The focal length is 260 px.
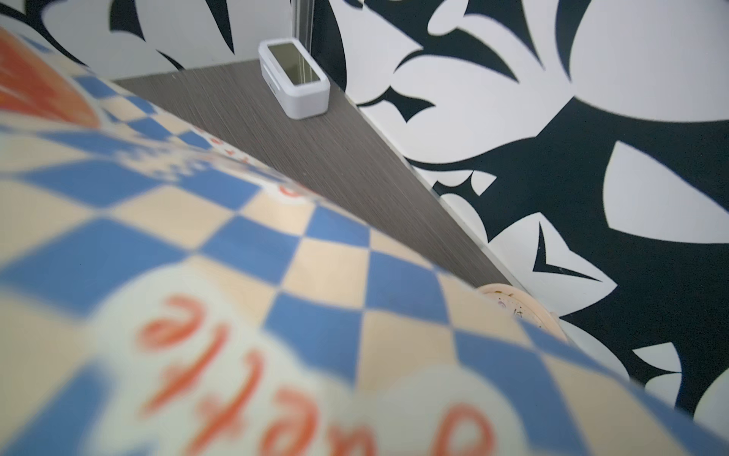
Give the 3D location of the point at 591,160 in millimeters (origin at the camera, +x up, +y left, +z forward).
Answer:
(68, -251, 263)

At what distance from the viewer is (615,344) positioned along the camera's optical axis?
0.301 meters

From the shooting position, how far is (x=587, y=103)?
9.86 inches

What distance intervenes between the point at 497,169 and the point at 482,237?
3.95 inches

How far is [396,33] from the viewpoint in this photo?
386mm

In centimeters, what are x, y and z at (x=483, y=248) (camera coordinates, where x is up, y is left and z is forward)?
(-2.6, -20.3, 38.2)

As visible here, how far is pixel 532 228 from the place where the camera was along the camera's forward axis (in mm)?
330

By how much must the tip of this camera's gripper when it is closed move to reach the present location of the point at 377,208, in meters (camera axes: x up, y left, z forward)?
(0.079, -0.041, 0.264)

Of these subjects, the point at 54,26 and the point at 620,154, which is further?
the point at 54,26

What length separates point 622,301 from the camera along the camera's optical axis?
28.3cm

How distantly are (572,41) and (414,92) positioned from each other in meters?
0.193

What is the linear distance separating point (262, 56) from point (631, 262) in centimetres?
54.8

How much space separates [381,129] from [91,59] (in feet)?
1.581

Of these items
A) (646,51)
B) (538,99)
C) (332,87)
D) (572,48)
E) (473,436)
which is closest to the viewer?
(473,436)

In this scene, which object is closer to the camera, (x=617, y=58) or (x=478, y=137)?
(x=617, y=58)

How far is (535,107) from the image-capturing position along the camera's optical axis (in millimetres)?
284

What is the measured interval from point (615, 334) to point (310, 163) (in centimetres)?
42.9

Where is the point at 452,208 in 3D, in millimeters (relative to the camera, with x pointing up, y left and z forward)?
(34, -168, 414)

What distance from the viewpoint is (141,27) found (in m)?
0.413

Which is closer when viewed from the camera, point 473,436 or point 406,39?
point 473,436

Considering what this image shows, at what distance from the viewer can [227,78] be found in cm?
43.4

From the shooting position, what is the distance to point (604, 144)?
25.1 cm

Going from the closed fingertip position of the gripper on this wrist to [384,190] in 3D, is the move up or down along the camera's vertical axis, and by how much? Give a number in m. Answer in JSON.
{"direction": "up", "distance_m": 0.105}

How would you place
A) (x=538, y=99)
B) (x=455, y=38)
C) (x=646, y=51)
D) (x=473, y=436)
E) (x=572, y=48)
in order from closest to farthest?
1. (x=473, y=436)
2. (x=646, y=51)
3. (x=572, y=48)
4. (x=538, y=99)
5. (x=455, y=38)

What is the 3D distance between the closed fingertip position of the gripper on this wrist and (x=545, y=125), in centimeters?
33.1

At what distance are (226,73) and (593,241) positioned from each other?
57.4 cm

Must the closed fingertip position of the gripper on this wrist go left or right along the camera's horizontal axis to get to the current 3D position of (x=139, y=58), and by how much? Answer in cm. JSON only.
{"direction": "left", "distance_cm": 35.8}
